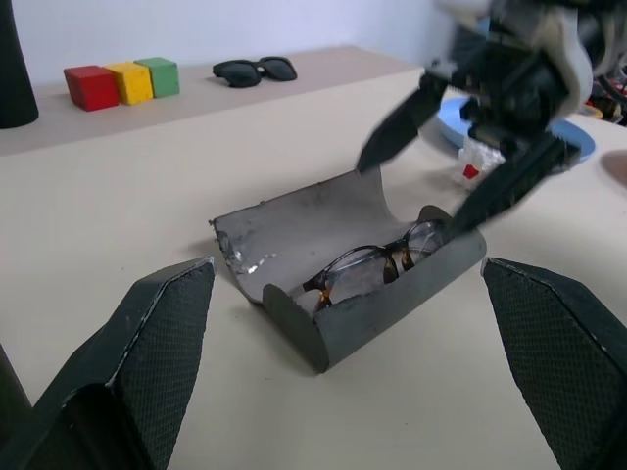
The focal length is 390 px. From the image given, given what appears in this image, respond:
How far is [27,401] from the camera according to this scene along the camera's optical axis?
17.3cm

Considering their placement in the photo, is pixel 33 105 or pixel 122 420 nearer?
pixel 122 420

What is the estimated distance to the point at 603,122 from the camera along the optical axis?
24.52 inches

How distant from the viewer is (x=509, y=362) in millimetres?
91

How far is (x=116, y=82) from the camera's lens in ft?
1.500

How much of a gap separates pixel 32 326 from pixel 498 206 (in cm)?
24.9

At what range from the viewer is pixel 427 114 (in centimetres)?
25.9

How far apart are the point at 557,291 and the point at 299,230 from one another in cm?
22.5

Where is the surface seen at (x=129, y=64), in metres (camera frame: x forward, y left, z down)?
(0.479, 0.229, -0.217)

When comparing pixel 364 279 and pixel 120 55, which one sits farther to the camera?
pixel 120 55

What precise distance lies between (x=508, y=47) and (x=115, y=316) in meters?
0.231

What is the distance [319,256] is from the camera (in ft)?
0.904

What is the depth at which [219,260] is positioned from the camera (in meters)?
0.261

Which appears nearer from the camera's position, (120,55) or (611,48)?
(611,48)

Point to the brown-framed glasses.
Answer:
(378,264)

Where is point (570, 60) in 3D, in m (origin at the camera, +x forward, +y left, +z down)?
(0.186, -0.125, -0.087)

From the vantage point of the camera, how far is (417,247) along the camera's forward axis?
0.252m

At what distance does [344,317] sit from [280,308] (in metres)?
0.036
